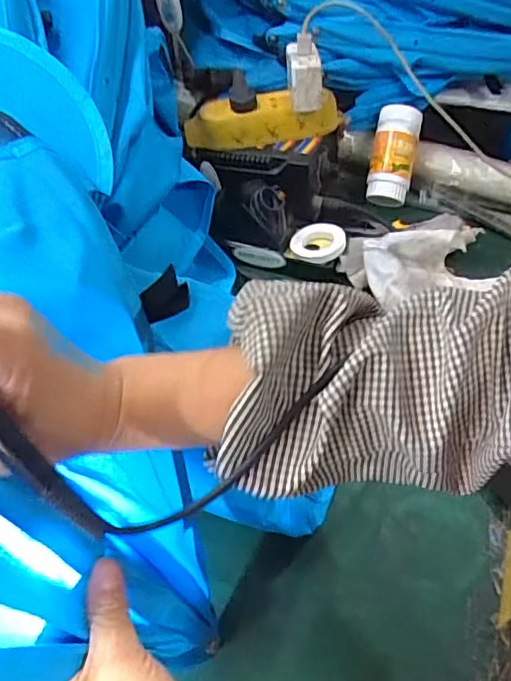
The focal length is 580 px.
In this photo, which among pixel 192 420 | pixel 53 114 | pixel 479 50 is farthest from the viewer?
pixel 479 50

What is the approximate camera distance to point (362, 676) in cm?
38.0

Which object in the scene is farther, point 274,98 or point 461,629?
point 274,98

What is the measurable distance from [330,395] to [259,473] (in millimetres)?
55

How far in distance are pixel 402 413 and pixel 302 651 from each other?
0.220m

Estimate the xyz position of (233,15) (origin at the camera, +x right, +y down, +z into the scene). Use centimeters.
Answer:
(-2.4, -41.2, 77.8)

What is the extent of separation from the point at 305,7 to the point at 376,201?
0.235 metres

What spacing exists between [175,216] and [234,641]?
414mm

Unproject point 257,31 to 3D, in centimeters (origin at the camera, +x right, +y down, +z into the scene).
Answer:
(0.6, -37.9, 75.0)

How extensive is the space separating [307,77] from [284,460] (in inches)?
17.88

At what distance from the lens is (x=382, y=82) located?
2.374ft

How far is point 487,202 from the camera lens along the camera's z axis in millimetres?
721

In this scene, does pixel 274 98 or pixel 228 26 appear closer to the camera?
pixel 274 98

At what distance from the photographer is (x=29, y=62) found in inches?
18.37

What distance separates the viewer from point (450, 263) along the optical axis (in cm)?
63.3

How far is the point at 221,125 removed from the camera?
25.55 inches

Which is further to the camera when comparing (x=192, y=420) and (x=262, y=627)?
(x=262, y=627)

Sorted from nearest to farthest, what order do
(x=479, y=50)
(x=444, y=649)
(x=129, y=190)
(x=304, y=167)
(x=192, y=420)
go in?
(x=192, y=420) < (x=444, y=649) < (x=129, y=190) < (x=304, y=167) < (x=479, y=50)

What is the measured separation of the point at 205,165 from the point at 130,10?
0.562 ft

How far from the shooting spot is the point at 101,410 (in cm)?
26.8

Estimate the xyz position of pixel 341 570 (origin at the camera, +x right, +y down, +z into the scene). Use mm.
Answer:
(67, 177, 427)

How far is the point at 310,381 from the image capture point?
0.291 meters

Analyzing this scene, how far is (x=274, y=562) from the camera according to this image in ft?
1.435
